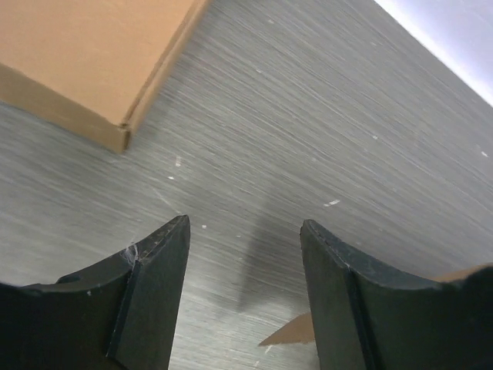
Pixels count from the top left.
Looking at the gripper, is the cardboard at (86, 65) off to its left or its right?
Left.
